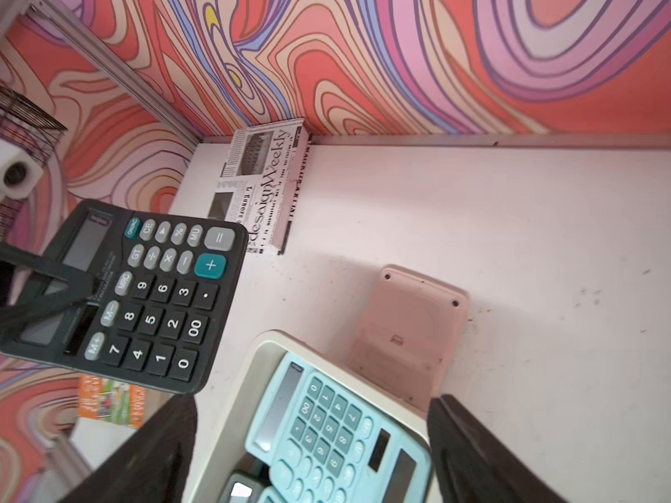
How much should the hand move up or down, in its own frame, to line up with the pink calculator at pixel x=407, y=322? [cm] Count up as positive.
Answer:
-15.5
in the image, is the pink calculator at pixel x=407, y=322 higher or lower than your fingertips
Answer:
higher
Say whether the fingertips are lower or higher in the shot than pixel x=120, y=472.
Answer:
higher
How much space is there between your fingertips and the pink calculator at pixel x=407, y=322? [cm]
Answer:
30.0
